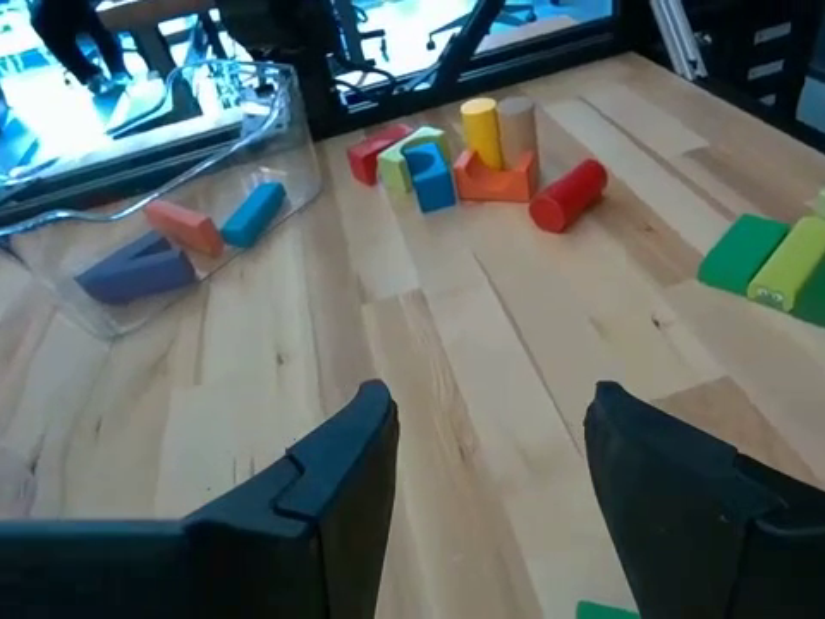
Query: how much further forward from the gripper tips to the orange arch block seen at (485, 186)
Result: 35.6 cm from the fingertips.
